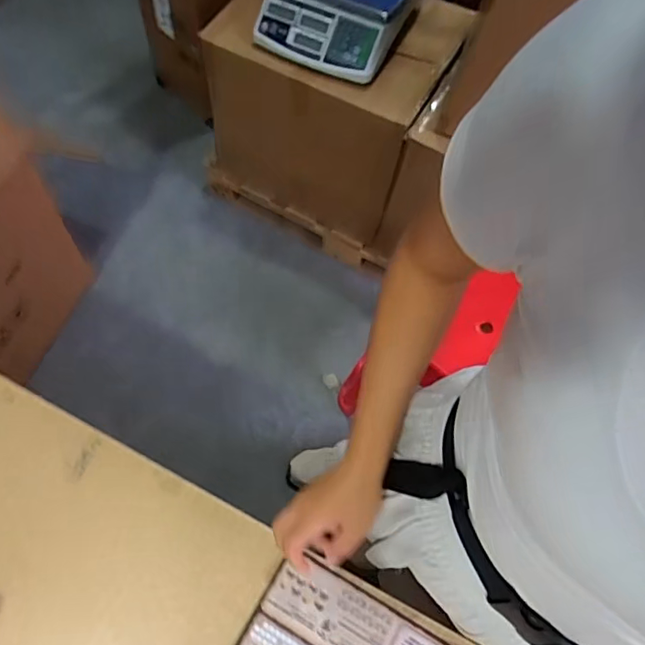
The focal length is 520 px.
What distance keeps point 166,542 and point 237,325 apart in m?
0.974

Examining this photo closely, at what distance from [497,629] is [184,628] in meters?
0.316

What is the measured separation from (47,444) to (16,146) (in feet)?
2.561

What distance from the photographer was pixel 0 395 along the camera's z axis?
1.944 feet

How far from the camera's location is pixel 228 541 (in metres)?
0.552

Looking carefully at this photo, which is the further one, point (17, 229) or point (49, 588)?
point (17, 229)

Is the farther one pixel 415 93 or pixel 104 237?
pixel 104 237

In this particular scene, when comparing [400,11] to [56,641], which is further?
[400,11]

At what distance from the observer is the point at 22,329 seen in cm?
125.6

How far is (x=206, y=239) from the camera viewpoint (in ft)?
5.215

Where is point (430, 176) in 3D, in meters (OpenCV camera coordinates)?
(0.216, -0.295, 1.130)

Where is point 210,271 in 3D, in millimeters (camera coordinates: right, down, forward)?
(-343, -146, 1550)

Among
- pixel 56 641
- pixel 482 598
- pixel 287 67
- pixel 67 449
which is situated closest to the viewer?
pixel 482 598

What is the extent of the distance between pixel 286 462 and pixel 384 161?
0.788 m

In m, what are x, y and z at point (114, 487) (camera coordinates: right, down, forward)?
(-0.243, 0.194, 0.565)

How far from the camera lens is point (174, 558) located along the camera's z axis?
1.769ft

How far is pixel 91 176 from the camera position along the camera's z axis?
153.7cm

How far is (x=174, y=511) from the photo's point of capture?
1.844 feet

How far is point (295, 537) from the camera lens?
1.524 ft

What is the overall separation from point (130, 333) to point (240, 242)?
43.5cm

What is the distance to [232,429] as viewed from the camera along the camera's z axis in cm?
135.2

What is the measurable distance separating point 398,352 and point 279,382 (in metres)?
1.011

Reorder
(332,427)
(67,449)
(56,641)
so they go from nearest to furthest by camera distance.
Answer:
(56,641) < (67,449) < (332,427)
